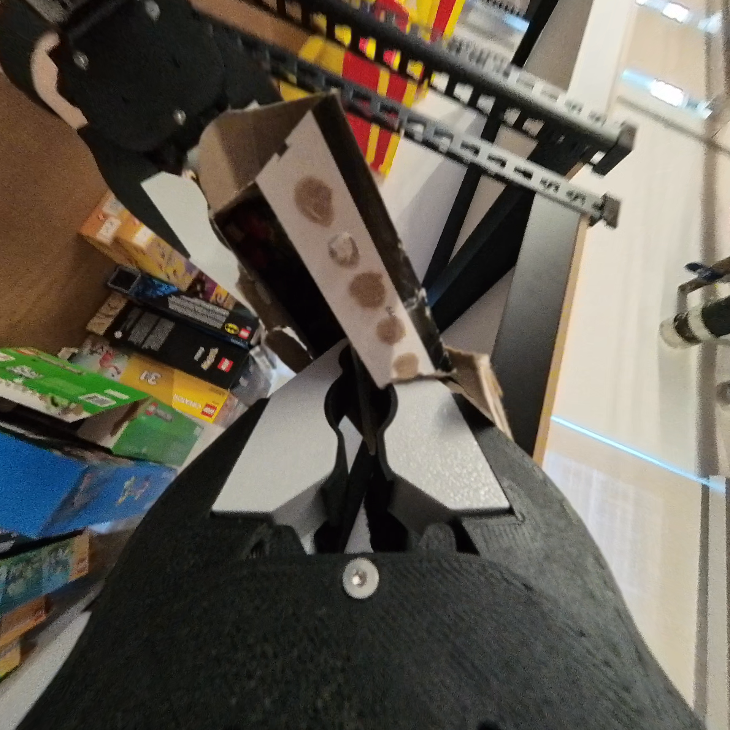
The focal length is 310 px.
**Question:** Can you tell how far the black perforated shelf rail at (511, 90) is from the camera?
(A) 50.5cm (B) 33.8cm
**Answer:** B

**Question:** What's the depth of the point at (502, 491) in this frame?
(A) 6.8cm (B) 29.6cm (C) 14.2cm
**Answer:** A

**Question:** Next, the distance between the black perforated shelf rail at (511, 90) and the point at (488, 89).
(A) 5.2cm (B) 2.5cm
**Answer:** B

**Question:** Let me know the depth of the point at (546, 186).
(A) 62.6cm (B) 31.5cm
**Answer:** B

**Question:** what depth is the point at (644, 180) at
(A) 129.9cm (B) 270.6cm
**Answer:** A

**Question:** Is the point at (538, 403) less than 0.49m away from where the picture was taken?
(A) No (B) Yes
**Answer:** B

